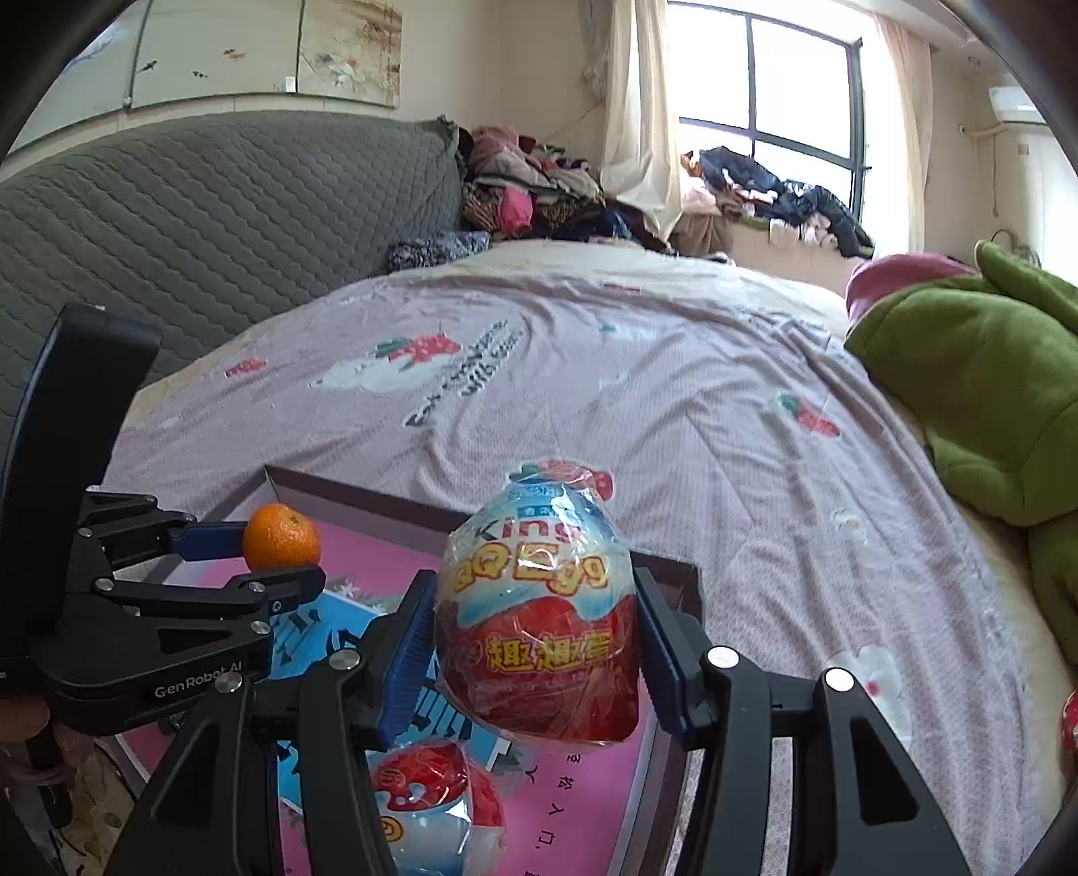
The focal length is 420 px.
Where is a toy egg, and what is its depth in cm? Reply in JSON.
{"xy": [537, 588], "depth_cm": 8.6}
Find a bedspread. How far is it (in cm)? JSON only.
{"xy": [754, 454], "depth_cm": 30.6}
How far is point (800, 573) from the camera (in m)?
0.212
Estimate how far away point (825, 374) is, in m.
0.416
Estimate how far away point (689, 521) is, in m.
0.257
